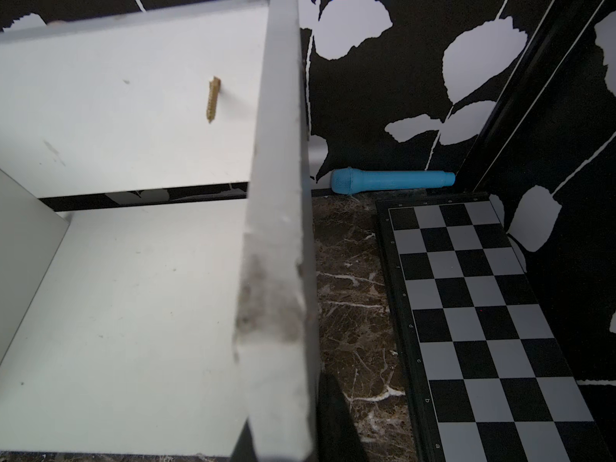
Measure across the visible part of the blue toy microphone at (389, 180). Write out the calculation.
Physical size ≈ 23.1 cm
Edge pixels: (331, 180), (454, 180)
Apparent size = 454 - 331 = 123 px
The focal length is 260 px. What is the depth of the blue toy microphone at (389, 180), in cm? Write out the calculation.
Depth = focal length * physical size / apparent size = 260 * 23.1 / 123 = 48.8 cm
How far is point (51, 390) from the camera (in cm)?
16.9
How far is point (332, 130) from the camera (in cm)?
42.1
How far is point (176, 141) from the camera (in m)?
0.14
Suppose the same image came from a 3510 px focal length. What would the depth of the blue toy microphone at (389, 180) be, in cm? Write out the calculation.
Depth = focal length * physical size / apparent size = 3510 * 23.1 / 123 = 659.2 cm
